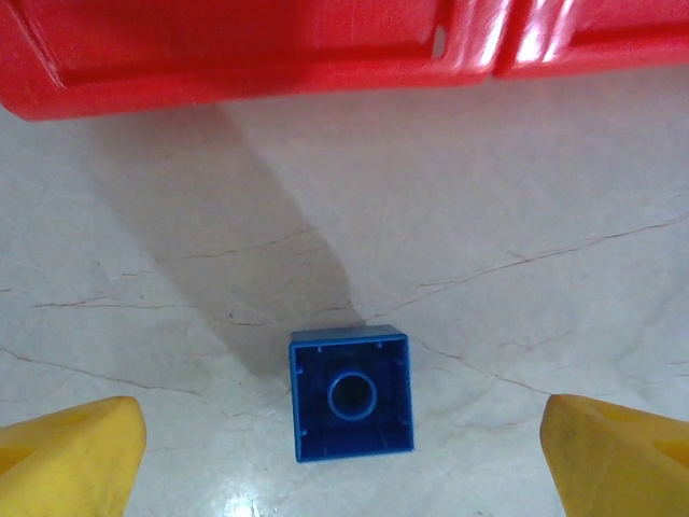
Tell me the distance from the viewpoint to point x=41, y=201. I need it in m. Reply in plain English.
Point x=41, y=201 appears at a camera distance of 0.127 m.
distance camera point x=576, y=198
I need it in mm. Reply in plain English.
The estimated depth of point x=576, y=198 from the camera is 143 mm.
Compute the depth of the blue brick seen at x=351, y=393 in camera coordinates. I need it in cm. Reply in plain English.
The blue brick seen at x=351, y=393 lies at roughly 11.7 cm from the camera.
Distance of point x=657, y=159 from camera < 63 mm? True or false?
false
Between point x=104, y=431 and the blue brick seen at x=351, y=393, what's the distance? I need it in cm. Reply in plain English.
Straight-line distance, point x=104, y=431 to the blue brick seen at x=351, y=393: 6.1 cm.
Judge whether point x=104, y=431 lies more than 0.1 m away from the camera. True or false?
false
